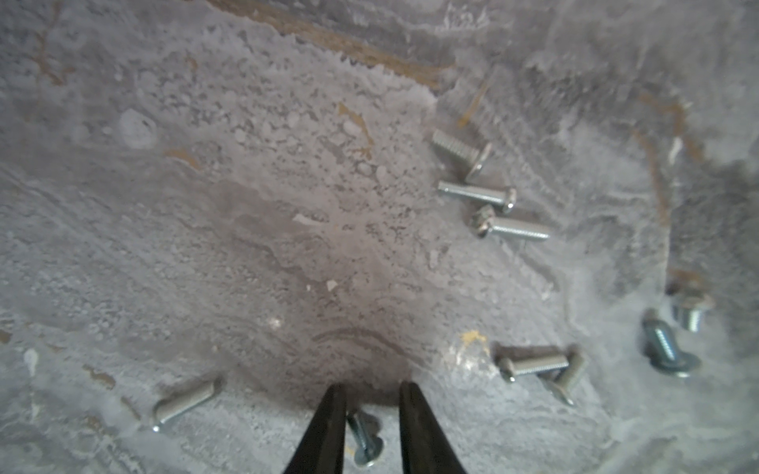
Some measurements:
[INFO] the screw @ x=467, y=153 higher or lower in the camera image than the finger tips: higher
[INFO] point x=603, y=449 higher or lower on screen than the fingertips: lower
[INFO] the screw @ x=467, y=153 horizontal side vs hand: right
